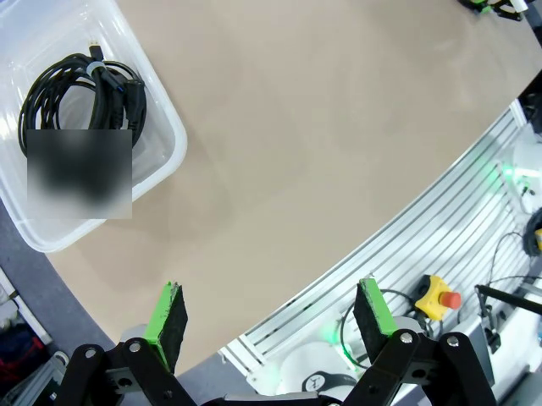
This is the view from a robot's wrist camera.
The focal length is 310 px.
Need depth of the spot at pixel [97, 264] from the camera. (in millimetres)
372mm
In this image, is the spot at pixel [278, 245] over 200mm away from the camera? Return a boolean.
True
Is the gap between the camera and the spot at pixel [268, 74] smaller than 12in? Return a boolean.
False
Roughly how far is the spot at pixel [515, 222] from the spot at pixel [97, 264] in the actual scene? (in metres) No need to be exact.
1.02m
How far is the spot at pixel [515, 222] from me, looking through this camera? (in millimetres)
701mm
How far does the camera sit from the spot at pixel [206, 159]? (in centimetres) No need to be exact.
39cm
